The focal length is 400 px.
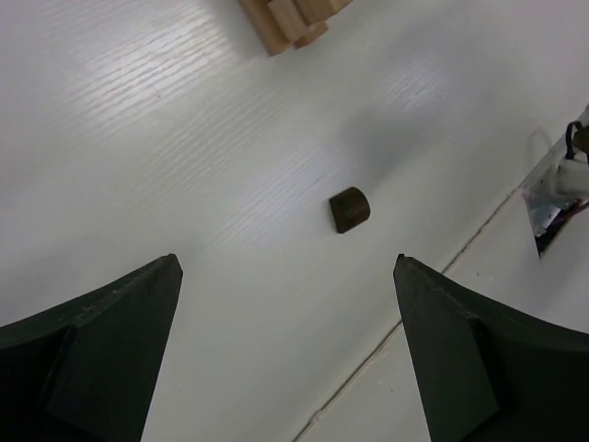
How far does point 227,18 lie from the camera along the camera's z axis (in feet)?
0.91

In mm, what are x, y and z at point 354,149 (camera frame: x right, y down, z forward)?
(54, -65, 356)

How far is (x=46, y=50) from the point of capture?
227 mm

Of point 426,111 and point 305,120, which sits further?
point 426,111

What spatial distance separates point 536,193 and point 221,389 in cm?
46.7

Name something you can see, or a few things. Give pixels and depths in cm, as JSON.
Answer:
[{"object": "small dark brown block", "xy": [350, 209], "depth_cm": 34.7}]

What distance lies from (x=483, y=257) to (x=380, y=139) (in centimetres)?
22.4

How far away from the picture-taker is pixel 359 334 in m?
0.40

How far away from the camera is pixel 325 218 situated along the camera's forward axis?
353 millimetres

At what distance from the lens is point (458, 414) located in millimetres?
91

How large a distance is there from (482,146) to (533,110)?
0.11m

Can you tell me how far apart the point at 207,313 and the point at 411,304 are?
0.21m

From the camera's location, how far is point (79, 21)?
9.17 inches

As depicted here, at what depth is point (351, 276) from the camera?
1.245 feet

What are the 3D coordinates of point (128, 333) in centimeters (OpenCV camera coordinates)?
(-4.5, 3.1, 10.9)

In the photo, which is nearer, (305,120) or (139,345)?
(139,345)

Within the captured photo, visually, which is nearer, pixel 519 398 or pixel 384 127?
pixel 519 398

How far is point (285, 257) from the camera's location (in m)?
0.34
